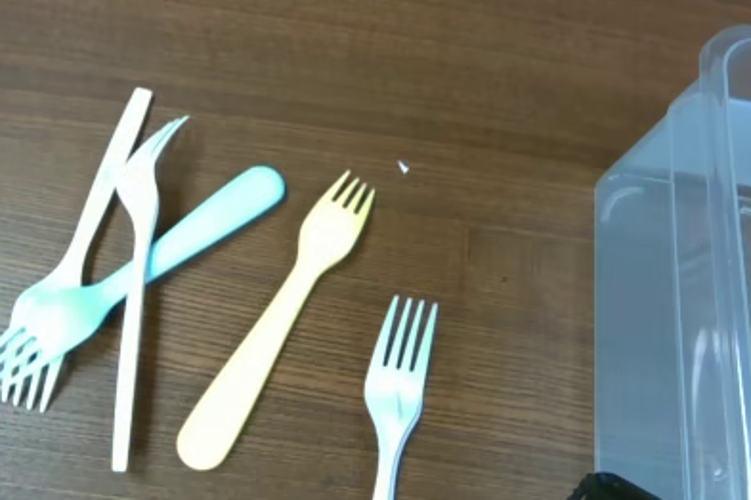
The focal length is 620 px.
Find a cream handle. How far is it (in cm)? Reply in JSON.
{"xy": [213, 426], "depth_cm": 26.7}
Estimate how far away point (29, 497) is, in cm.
25.4
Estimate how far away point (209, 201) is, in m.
0.297
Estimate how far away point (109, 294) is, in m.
0.273
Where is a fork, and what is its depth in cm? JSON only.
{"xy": [331, 228], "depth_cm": 29.9}
